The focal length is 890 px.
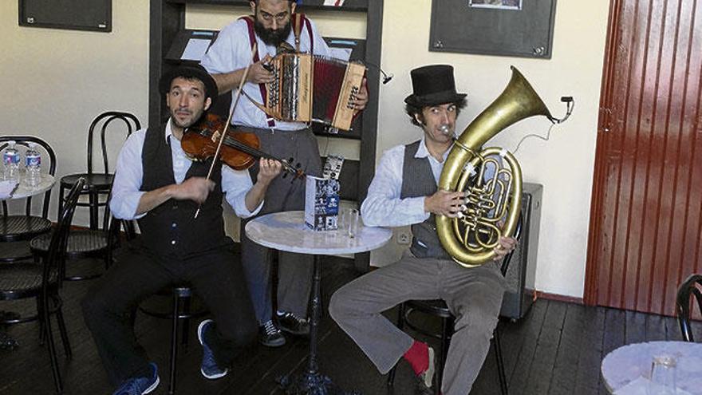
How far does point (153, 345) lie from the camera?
3918 mm

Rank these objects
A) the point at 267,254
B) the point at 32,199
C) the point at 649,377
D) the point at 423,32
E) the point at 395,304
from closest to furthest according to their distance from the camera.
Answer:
1. the point at 649,377
2. the point at 395,304
3. the point at 267,254
4. the point at 423,32
5. the point at 32,199

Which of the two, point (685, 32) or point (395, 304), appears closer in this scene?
point (395, 304)

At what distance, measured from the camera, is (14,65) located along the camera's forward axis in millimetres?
5758

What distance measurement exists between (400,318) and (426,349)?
0.70 feet

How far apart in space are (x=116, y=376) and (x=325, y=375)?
872 millimetres

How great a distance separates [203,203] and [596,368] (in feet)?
6.04

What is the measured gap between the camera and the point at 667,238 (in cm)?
459

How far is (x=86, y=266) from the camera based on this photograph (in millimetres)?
5066

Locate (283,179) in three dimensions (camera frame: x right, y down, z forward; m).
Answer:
(-0.30, -0.08, 3.99)

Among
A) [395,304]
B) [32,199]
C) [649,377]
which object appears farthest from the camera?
[32,199]

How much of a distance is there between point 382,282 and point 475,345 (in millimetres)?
452

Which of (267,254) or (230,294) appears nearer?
(230,294)

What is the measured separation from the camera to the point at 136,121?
5391 millimetres

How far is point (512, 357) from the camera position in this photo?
396 cm

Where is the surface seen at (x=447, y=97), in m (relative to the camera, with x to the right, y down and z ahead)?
(0.36, -0.37, 3.32)

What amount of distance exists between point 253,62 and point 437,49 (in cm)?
132

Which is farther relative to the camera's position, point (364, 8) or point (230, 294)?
point (364, 8)

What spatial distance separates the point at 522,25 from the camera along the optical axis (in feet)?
15.2

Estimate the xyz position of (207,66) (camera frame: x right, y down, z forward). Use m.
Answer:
(-0.65, -0.59, 4.01)

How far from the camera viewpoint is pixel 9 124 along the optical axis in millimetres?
5852

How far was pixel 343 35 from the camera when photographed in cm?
514

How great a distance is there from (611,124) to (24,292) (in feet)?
9.67
